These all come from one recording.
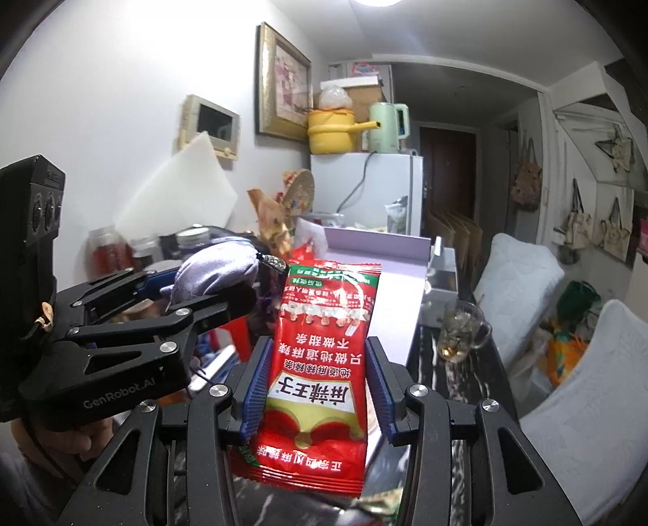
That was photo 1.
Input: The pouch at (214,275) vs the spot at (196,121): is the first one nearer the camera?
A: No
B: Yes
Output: B: Yes
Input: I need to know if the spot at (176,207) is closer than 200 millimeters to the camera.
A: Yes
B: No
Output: B: No
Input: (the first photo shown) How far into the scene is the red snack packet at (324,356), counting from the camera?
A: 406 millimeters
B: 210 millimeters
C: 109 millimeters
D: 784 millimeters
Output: C: 109 millimeters
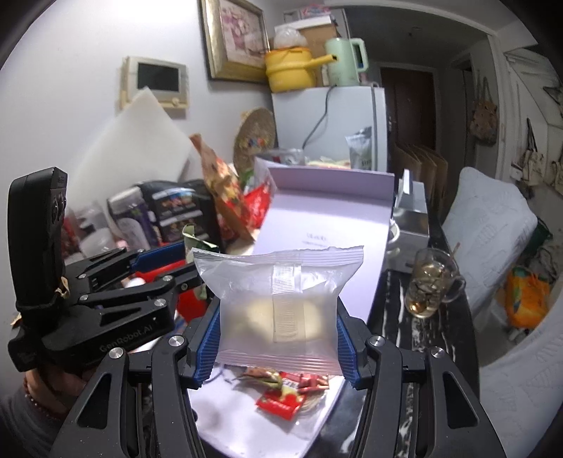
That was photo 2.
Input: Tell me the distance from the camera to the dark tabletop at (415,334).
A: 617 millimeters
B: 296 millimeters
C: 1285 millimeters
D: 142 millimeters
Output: B: 296 millimeters
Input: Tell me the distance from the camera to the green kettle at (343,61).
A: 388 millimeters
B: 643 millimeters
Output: B: 643 millimeters
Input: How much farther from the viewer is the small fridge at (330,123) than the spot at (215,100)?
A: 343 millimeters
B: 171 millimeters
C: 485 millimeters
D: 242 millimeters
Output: B: 171 millimeters
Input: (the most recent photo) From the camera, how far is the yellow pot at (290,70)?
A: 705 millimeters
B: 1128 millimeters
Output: A: 705 millimeters
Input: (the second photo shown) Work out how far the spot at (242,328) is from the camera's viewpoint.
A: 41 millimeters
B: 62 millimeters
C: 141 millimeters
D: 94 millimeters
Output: D: 94 millimeters
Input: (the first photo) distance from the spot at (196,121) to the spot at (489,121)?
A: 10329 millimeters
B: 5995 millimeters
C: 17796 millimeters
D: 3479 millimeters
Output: D: 3479 millimeters
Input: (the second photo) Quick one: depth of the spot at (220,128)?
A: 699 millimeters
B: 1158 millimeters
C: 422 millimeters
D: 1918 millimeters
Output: A: 699 millimeters
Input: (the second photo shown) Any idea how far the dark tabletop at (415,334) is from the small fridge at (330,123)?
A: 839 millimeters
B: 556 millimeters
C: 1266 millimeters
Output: A: 839 millimeters
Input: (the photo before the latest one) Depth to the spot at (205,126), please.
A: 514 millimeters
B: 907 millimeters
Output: A: 514 millimeters
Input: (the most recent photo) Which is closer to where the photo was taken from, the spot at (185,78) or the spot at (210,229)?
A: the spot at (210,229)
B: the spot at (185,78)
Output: A: the spot at (210,229)
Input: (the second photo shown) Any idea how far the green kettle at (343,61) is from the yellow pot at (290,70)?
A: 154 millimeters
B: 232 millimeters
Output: B: 232 millimeters
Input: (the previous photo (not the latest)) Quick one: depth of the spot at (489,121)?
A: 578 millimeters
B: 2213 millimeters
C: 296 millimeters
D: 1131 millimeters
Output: B: 2213 millimeters
